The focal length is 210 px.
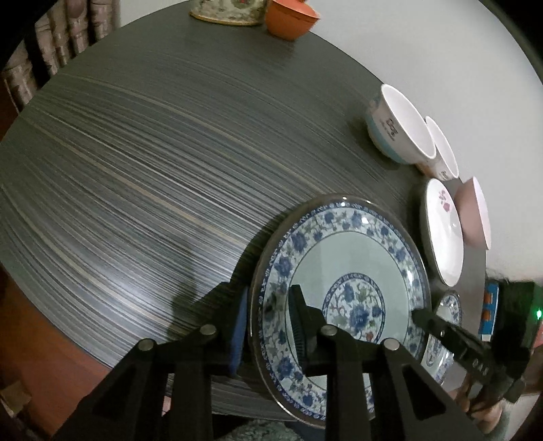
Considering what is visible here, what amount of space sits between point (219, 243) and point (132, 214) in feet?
0.225

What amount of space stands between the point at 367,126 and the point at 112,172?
0.278 meters

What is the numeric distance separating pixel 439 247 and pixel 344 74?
32.9cm

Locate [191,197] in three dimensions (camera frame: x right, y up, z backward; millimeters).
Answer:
(-57, 26, -145)

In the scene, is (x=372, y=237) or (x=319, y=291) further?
(x=372, y=237)

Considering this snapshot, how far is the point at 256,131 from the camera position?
0.571 ft

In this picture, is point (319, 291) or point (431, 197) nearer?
point (319, 291)

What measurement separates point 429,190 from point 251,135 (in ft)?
0.903

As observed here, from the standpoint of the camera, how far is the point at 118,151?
12.7 cm

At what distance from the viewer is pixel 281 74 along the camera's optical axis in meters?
0.203

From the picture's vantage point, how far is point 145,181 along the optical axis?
13.3 centimetres

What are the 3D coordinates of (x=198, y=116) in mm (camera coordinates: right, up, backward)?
(-63, 104, -156)

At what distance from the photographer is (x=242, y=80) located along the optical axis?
0.593 feet

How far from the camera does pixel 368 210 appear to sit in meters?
0.176

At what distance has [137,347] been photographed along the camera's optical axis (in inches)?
2.40

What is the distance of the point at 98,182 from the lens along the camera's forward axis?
0.387ft

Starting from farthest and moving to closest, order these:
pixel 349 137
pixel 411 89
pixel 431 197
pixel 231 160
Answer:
1. pixel 411 89
2. pixel 431 197
3. pixel 349 137
4. pixel 231 160
